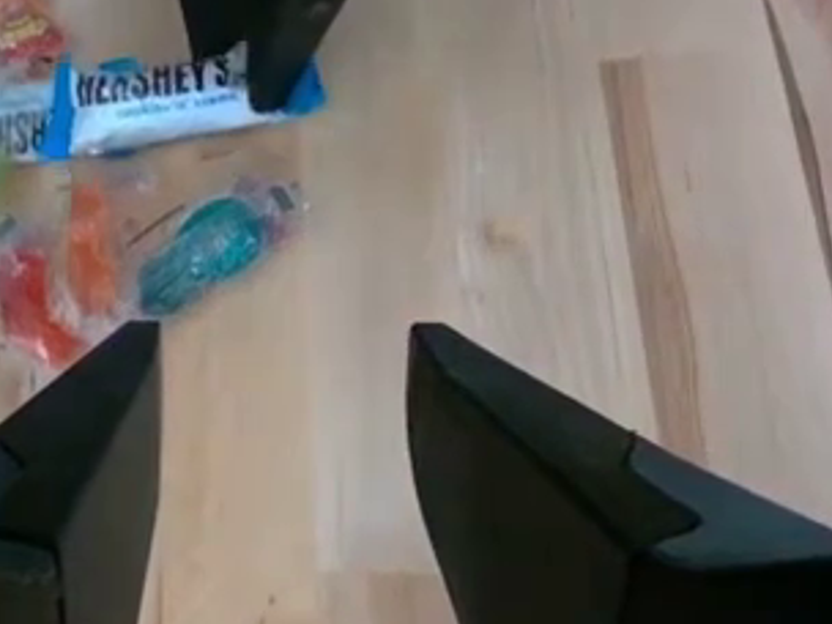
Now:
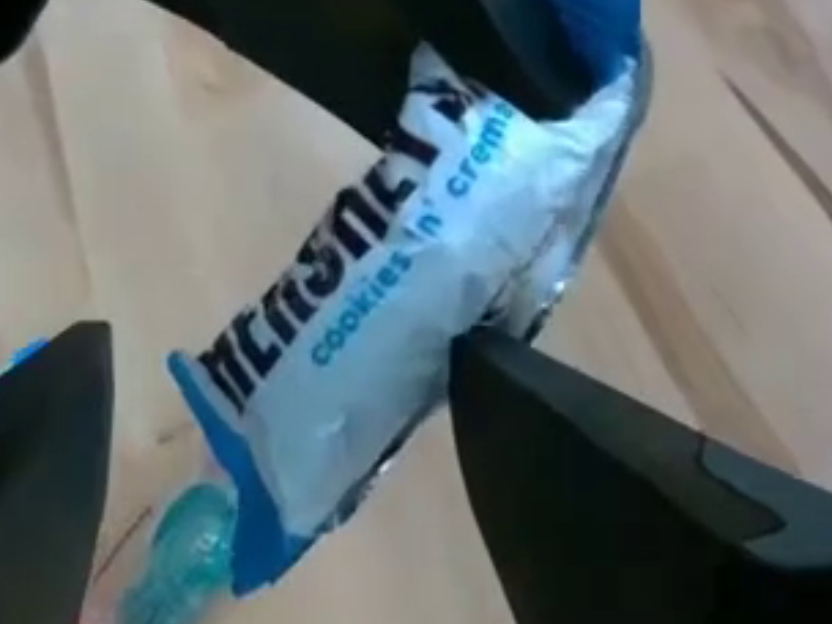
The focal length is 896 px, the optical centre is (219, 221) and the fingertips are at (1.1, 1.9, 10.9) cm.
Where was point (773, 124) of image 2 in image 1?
[785, 43]
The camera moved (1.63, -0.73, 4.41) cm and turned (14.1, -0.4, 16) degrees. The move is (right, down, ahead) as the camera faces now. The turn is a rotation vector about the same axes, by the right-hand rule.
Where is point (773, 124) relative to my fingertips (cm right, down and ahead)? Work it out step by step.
Same point in image 1: (785, 43)
Lens distortion: small
Corrected for the turn = (785, 43) rotated by (-14.1, 0.4, -16) degrees = (733, 118)
Parallax in x = 733 - 773 = -40 px
Pixels from centre = 733 - 219 = 514 px
Depth = (focal length × move right - pixels from centre × move ahead) / parallax = (896 × 1.63 - 514 × 4.41) / (-40) = (1460.48 - 2266.74) / (-40) = -806.26 / (-40) = 20.2 cm
Right of the camera = (x - centre x) × depth / focal length = (773 - 219) × 20.2 / 896 = 12.5 cm
Down from the camera = (y - centre y) × depth / focal length = (124 - 221) × 20.2 / 896 = -2.2 cm
Offset = (right, down, depth) - fingertips = (12.5, -2.2, 20.2) - (1.1, 1.9, 10.9) = (11.4, -4.1, 9.3) cm
Would closing now pinch that exact spot? no
